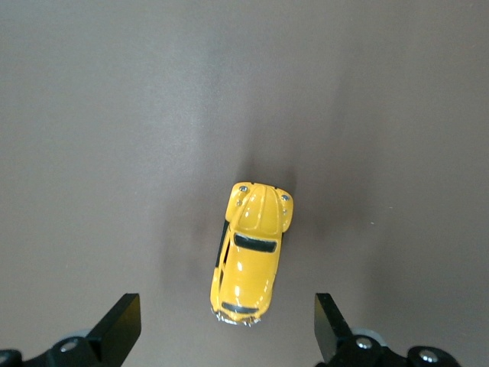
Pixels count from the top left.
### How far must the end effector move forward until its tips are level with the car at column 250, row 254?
roughly 3.7 centimeters

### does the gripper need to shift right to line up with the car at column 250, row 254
yes

